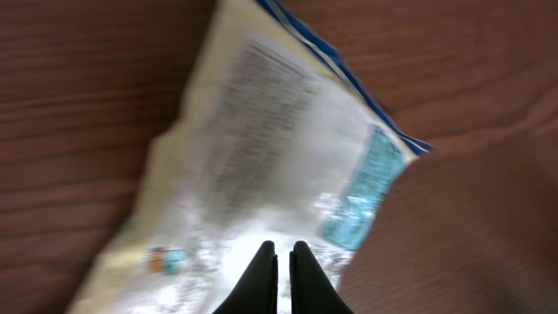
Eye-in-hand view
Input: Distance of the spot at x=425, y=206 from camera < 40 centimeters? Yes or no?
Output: Yes.
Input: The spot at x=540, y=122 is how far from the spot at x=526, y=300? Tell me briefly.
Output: approx 14.6 centimeters
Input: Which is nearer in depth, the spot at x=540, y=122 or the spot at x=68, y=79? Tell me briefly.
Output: The spot at x=68, y=79, I think.
